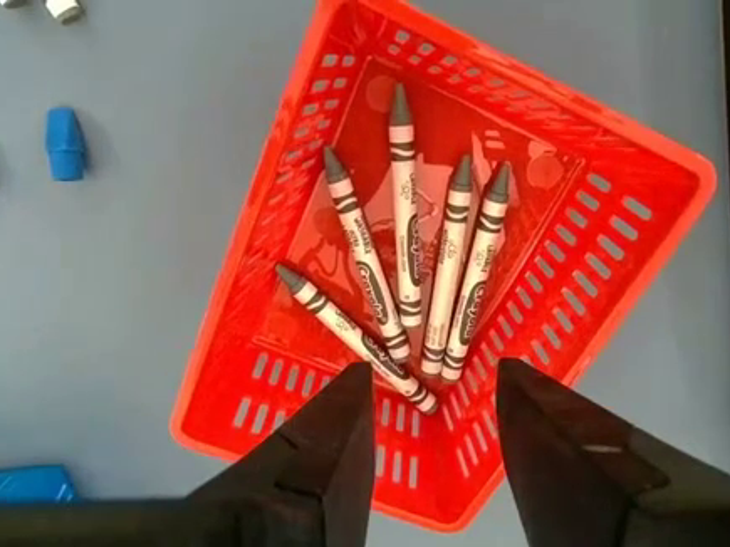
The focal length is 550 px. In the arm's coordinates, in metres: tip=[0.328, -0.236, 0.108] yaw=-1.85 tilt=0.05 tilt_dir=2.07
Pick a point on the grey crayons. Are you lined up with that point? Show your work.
Grey crayons: at (408, 252)
Going straight down, the gripper lands at: (423, 243)
Error right in the image ≈ -0.005 m
Error up in the image ≈ -0.004 m
Image right, in the arm's axes = (cos(yaw), sin(yaw)) = (cos(-1.85), sin(-1.85)) = (-0.276, -0.961)
Image up, in the arm's axes = (-sin(yaw), cos(yaw)) = (0.961, -0.276)
Move = error right * image right + error up * image up = -0.005 * (-0.276, -0.961) + (-0.004) * (0.961, -0.276) = (-0.002, 0.006) m
Goal = tip + move = (0.328, -0.236) + (-0.002, 0.006) = (0.326, -0.230) m
Length of the move = sqrt((-0.002)^2 + 0.006^2) = 0.006 m
Lined up (within 0.02 m)? 0.006 < 0.02, so yes
